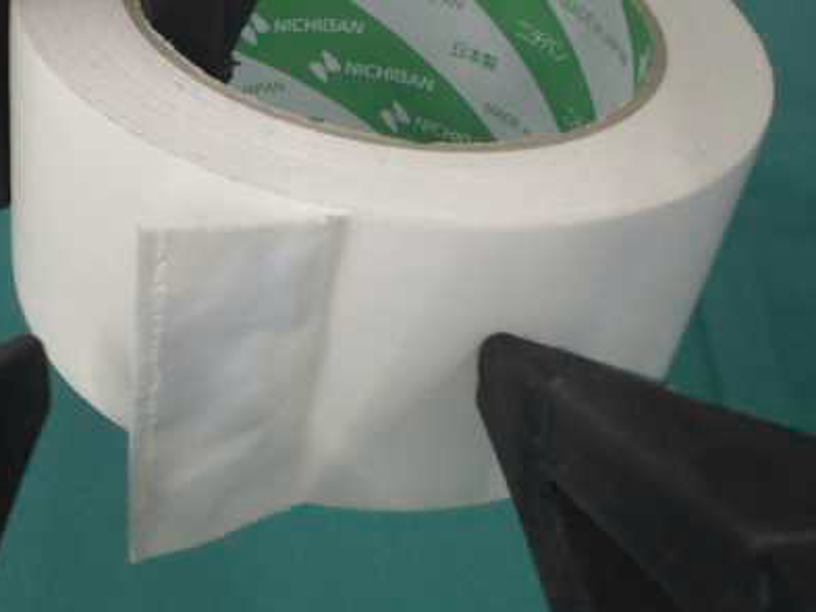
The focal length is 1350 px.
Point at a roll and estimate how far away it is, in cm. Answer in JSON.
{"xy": [486, 123], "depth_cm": 23.3}
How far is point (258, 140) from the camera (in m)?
0.157
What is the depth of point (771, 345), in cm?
41.9
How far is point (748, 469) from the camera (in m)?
0.101
